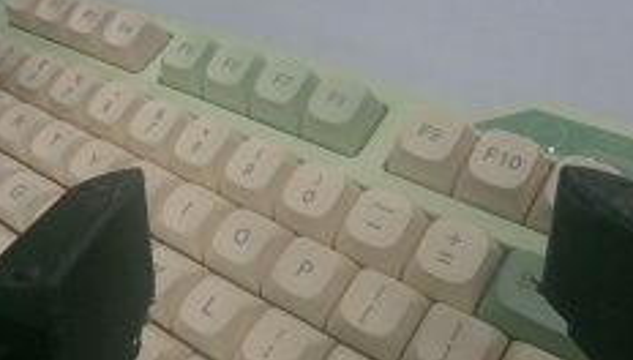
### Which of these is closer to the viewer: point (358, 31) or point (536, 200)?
point (536, 200)

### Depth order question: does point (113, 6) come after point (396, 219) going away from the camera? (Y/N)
Y

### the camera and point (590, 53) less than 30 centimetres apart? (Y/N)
Y

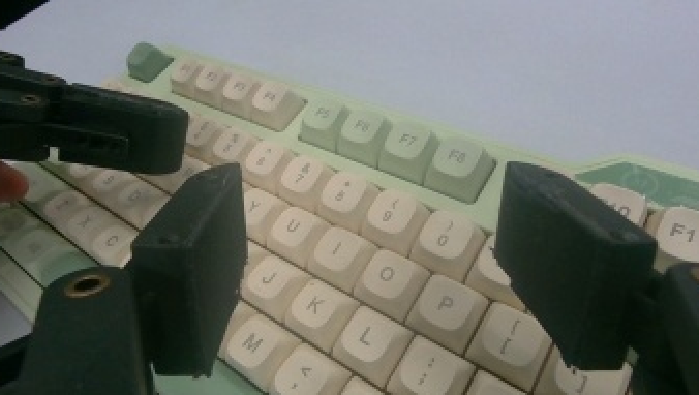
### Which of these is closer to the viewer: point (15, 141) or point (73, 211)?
point (15, 141)

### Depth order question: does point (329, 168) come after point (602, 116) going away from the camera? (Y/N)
N

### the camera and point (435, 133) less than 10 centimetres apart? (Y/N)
N

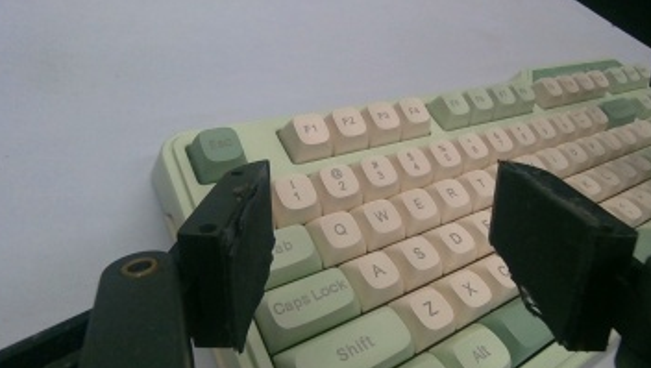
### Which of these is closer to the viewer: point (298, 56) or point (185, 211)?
point (185, 211)

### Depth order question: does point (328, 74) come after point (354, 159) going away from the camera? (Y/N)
Y

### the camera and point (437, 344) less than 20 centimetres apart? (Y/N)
Y

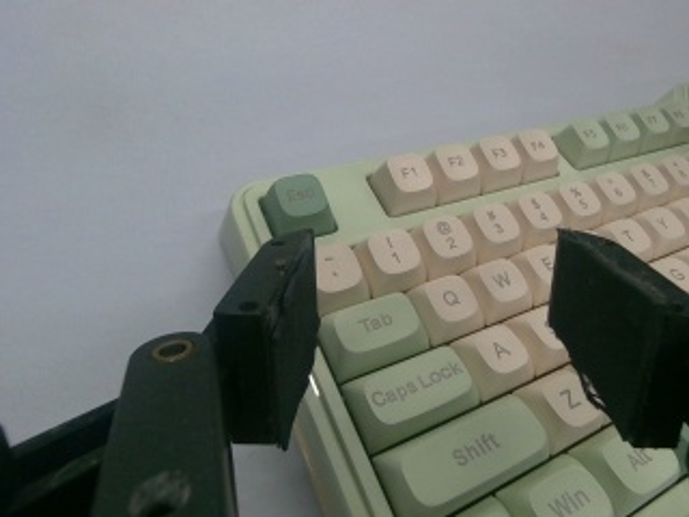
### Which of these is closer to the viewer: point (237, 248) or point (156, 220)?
point (237, 248)

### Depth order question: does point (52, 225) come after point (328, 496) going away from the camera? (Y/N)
Y

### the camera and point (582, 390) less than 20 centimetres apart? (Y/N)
Y

